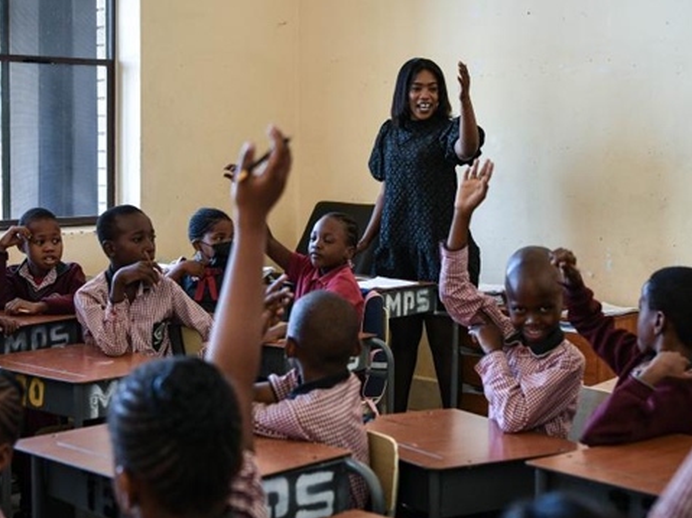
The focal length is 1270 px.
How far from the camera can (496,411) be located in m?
3.36

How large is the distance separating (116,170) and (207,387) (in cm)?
564

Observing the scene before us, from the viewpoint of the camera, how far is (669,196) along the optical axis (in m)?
5.89

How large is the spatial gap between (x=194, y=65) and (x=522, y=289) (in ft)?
13.7

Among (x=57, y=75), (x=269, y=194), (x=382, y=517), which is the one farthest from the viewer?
(x=57, y=75)

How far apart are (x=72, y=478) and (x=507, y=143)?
414 cm

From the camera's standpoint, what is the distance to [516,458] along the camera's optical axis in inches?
118

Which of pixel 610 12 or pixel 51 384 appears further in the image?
pixel 610 12

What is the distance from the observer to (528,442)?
318 centimetres

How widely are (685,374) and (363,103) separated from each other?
14.9ft

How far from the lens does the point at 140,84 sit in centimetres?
692

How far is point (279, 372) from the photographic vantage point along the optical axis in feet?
14.4

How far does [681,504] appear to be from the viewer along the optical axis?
154cm

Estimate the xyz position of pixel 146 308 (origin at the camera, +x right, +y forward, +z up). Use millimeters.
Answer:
(-715, 4561, -176)

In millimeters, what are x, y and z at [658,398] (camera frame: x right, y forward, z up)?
(724, 2935, -325)

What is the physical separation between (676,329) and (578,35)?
3397 mm

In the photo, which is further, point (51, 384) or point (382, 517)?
point (51, 384)

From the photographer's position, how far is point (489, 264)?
6.63m

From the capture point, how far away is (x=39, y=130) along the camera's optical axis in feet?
22.2

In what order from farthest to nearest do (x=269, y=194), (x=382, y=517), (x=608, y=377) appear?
1. (x=608, y=377)
2. (x=382, y=517)
3. (x=269, y=194)

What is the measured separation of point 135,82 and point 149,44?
0.23m

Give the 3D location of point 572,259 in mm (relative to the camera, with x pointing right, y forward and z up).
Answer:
(630, 3519, 0)

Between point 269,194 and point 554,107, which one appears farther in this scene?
point 554,107
